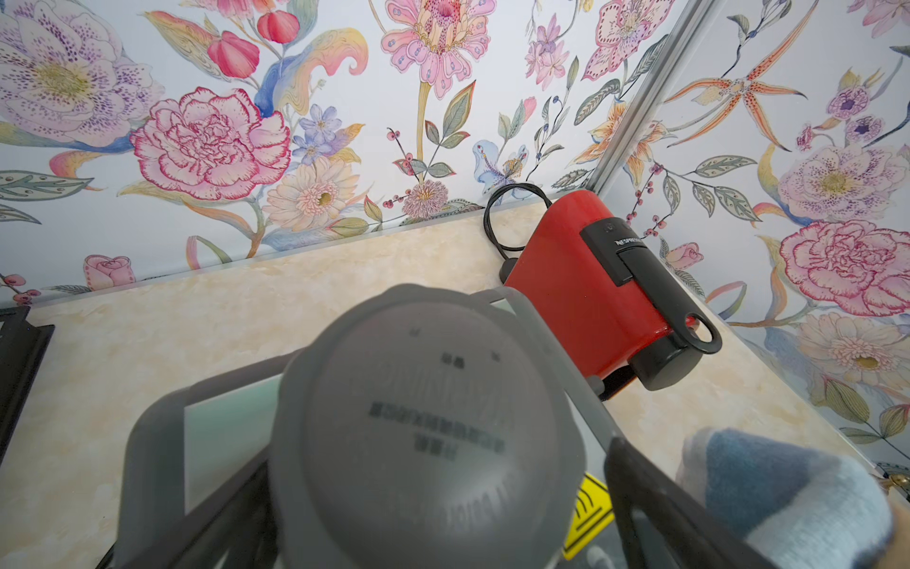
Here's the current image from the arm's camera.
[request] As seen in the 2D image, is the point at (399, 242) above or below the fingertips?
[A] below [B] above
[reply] [B]
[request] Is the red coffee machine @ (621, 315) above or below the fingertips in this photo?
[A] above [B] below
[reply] [A]
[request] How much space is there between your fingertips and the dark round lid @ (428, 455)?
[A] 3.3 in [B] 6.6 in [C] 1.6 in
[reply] [C]
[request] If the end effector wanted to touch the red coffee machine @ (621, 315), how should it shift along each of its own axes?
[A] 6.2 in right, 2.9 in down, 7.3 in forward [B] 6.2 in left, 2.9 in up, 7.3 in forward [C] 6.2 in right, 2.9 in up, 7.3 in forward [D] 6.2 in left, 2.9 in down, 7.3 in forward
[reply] [A]
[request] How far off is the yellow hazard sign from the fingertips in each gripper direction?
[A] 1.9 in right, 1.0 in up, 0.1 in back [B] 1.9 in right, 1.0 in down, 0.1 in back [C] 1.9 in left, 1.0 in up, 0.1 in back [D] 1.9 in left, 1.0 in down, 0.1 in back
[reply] [B]
